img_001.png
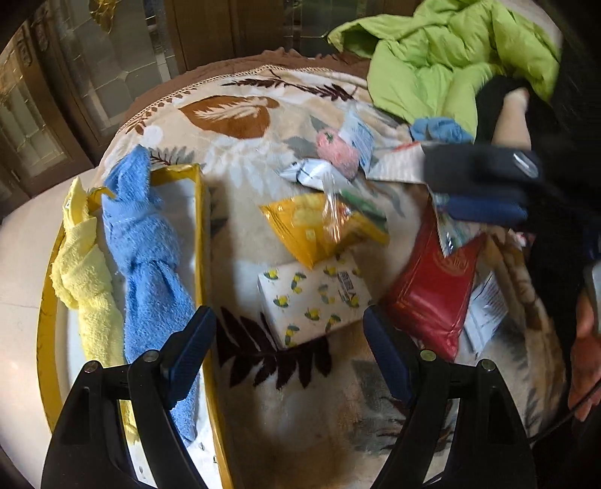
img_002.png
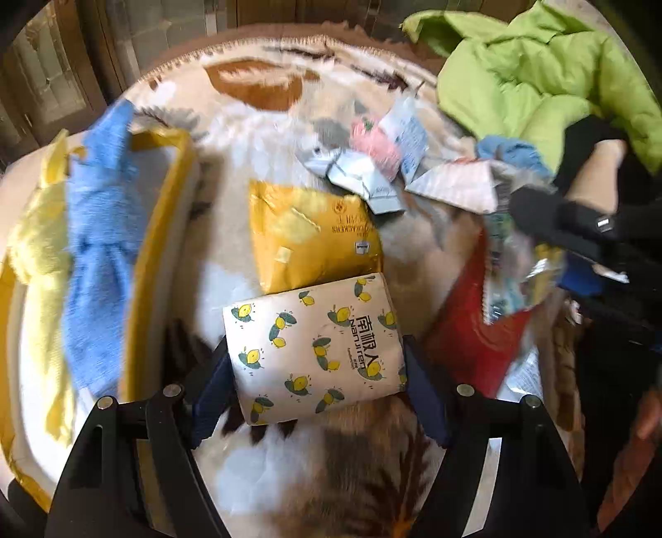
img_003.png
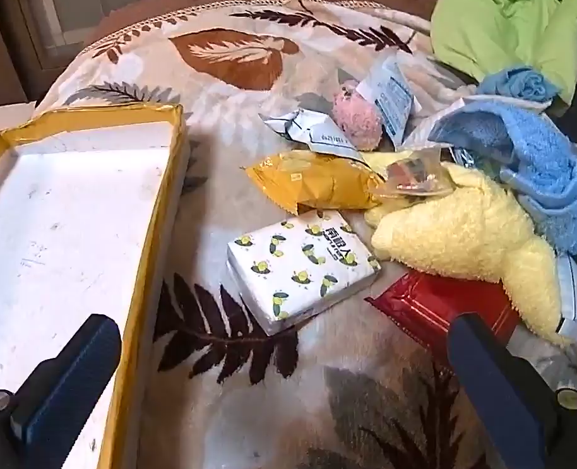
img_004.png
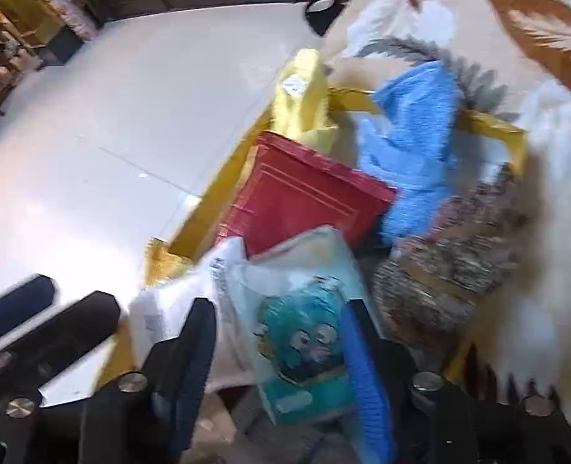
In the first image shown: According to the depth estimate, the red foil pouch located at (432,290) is 15.9 centimeters from the camera.
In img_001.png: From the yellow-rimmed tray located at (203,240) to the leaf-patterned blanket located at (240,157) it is 12.2 centimeters.
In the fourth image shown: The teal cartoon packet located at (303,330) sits 15.5 centimeters from the camera.
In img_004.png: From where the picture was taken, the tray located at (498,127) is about 19.3 centimeters away.
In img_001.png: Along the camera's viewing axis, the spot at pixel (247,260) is 18.6 centimeters out.
